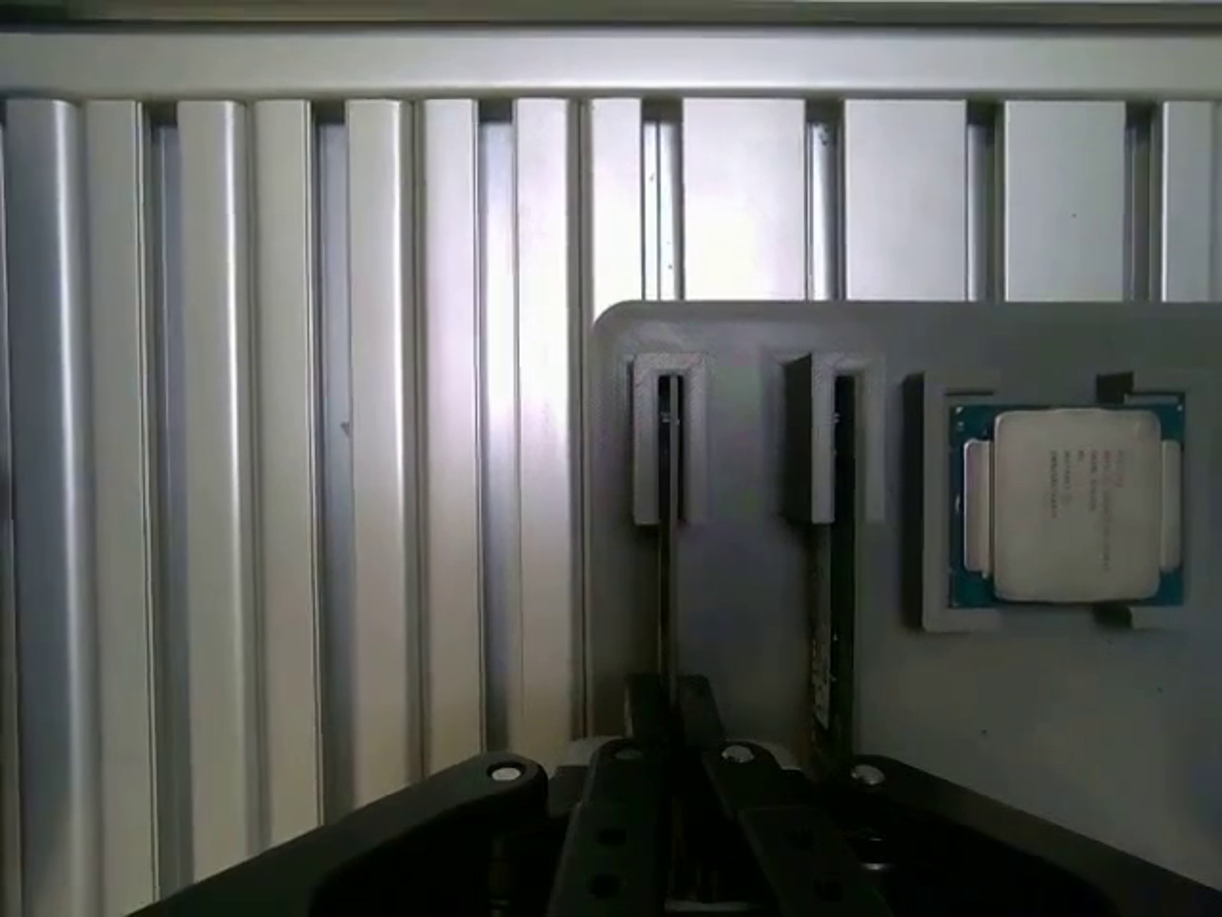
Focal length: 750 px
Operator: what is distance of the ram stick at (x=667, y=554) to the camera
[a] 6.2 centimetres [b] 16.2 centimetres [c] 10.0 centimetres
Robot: b
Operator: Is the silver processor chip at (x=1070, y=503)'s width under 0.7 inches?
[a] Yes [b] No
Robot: b
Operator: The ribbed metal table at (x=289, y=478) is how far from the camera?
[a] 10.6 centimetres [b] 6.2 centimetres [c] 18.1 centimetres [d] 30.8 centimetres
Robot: c
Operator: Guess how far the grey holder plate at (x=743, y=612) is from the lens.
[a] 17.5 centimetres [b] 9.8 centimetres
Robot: a
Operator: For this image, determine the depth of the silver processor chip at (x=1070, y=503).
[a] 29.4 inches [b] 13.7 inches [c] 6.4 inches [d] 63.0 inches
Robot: c
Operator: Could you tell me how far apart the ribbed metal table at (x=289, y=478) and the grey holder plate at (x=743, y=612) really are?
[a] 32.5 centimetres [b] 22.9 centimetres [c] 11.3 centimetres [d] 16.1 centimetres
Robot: c
